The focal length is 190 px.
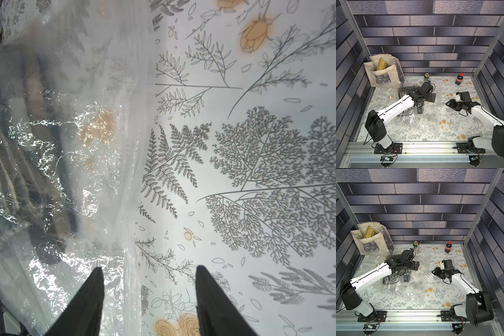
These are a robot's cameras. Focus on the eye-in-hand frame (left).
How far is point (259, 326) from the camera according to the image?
0.527ft

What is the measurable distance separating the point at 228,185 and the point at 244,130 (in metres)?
0.042

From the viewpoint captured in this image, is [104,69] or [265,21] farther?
[104,69]

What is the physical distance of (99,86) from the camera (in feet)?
0.777

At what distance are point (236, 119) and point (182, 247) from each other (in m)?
0.123

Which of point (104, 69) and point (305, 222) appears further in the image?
point (104, 69)

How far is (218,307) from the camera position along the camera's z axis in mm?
72

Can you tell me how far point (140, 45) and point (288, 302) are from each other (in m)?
0.250

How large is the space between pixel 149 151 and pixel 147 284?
146 millimetres

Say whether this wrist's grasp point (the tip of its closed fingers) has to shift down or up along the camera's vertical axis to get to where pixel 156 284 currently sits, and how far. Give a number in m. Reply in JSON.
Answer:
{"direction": "down", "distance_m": 0.072}

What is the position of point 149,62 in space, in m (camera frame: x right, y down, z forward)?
(-0.020, -0.103, 0.195)

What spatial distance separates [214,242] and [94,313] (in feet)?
0.396

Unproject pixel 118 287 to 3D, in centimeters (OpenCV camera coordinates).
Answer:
(-6.7, 14.8, 24.3)

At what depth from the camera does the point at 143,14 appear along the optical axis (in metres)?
0.194

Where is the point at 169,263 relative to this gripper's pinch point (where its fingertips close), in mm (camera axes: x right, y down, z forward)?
(12, 43, 107)

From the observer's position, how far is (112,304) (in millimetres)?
246

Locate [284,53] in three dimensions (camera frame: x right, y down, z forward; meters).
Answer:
(0.078, -0.073, 0.139)

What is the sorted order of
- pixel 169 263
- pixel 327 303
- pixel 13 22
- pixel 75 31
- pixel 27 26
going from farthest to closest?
pixel 13 22 → pixel 27 26 → pixel 75 31 → pixel 169 263 → pixel 327 303

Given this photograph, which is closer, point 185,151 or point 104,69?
point 185,151

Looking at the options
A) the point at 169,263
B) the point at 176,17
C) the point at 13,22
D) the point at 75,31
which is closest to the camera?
the point at 176,17

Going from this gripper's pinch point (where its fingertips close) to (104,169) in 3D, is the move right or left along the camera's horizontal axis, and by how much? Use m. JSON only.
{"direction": "left", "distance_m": 0.075}

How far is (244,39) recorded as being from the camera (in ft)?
0.492

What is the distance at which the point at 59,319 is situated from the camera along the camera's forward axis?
2.38 inches

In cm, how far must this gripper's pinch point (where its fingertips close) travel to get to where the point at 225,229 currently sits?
9.5

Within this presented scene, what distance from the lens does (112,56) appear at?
22.2cm

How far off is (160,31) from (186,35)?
32 mm

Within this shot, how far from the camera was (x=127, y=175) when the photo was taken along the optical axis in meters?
0.223
